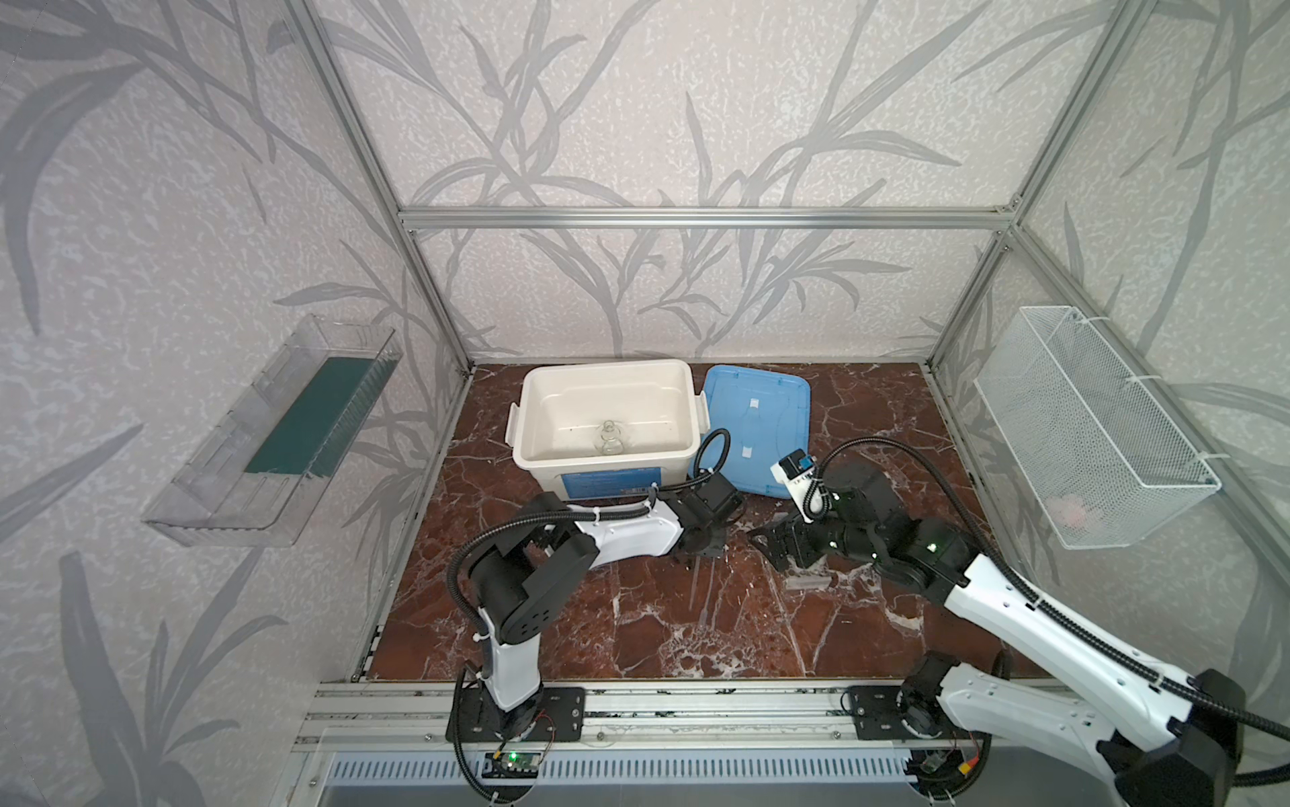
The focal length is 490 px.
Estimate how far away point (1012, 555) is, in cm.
96.1
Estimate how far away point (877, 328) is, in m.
1.22
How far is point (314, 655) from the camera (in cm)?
77.3
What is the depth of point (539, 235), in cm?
101.5
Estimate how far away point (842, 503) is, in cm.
57.7
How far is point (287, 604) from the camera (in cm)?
72.4
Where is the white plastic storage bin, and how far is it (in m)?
(579, 430), 1.098 m
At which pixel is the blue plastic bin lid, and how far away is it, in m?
(714, 455), 1.051 m
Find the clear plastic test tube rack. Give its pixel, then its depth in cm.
(809, 578), 86.4 cm
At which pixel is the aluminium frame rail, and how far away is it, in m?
(410, 218), 0.955 m
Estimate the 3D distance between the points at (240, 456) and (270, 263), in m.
0.27
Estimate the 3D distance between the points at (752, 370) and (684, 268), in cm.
30.8
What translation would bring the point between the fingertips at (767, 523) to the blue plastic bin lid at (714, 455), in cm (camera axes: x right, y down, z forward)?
-6.0, -7.3, 29.5
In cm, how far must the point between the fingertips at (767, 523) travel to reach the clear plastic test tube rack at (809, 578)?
18.7
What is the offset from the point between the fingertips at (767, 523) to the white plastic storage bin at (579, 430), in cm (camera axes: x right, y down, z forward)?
-35.6, -12.5, 34.2
